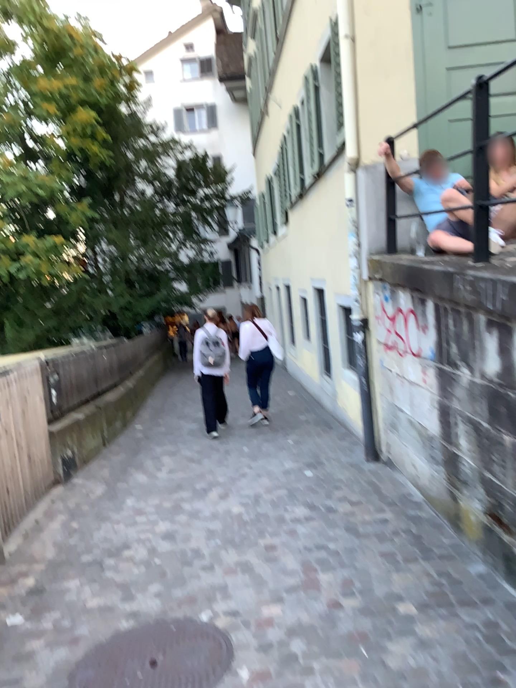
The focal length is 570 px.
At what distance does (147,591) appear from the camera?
3.25m

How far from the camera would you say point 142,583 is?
132 inches

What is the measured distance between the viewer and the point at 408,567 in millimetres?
3164

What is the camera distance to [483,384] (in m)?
2.92

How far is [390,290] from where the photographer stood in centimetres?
451

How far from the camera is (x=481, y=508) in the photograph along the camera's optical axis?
3061 mm

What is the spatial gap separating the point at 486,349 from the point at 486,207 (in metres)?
0.78

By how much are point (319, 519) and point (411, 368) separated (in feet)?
4.13

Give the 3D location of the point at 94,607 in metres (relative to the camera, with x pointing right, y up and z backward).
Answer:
(-0.89, -1.49, -3.13)

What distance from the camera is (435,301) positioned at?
347 cm

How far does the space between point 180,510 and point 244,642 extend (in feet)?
6.55

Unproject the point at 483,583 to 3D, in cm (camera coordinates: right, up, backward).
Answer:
(115, -125, -290)

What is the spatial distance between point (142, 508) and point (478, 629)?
291cm

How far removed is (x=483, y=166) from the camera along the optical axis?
3.07 metres

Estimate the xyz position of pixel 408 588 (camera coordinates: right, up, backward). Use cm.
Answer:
(78, -129, -294)

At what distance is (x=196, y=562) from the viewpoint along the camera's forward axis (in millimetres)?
3566

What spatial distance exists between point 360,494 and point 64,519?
238cm
